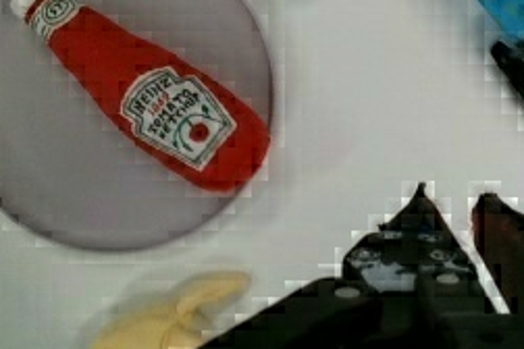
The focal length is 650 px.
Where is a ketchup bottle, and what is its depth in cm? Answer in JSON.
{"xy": [184, 119], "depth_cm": 46.5}
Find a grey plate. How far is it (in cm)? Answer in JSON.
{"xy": [98, 217], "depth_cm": 51.2}
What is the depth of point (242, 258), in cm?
51.4
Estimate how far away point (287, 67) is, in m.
0.512
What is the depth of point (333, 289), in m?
0.109
